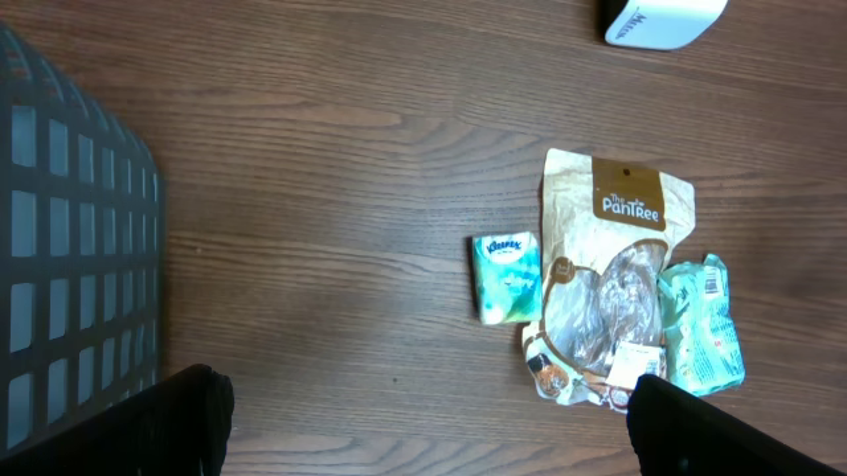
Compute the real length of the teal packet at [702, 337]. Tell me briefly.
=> Taking its longest dimension, the teal packet at [702, 337] measures about 0.117 m.
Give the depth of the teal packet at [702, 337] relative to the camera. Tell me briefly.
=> The teal packet at [702, 337] sits 0.392 m from the camera.
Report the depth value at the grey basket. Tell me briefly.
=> From the lens, the grey basket is about 0.203 m away.
